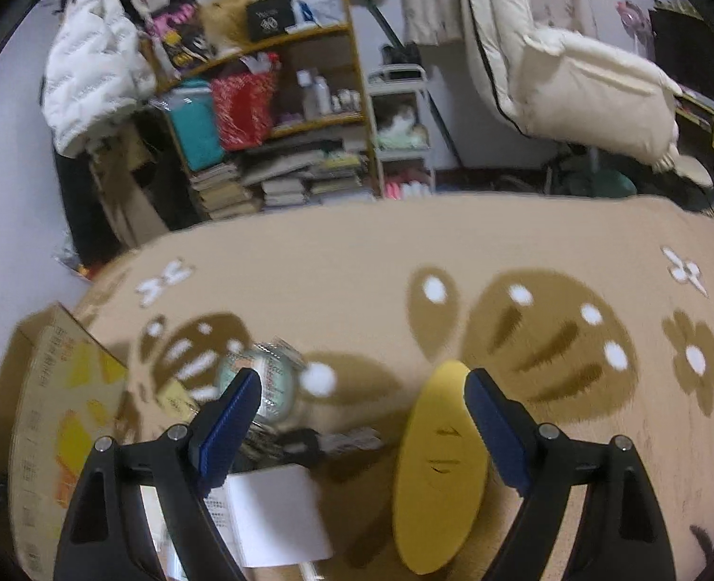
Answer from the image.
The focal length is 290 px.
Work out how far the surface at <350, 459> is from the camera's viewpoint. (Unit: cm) 16.3 centimeters
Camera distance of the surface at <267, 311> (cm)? 26.1 centimeters
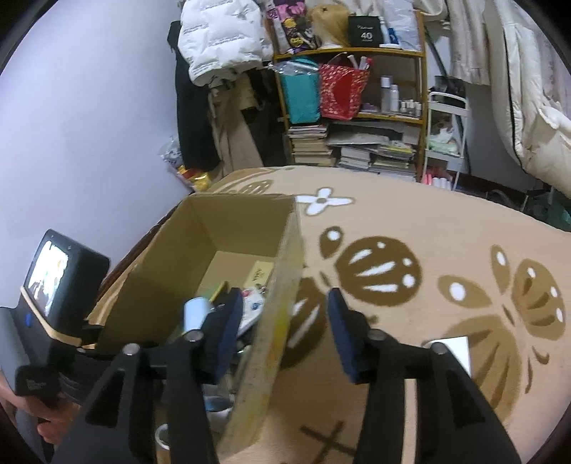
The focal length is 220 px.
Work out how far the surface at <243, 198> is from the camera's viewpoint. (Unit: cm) 24.2 centimeters
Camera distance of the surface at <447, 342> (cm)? 15.9 centimeters
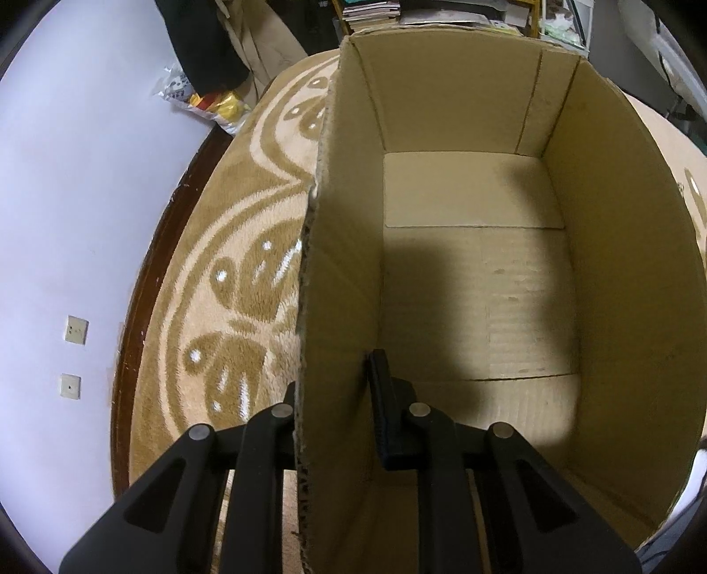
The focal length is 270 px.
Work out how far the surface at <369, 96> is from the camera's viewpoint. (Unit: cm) 14.0 centimeters
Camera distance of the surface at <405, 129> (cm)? 16.9 centimeters
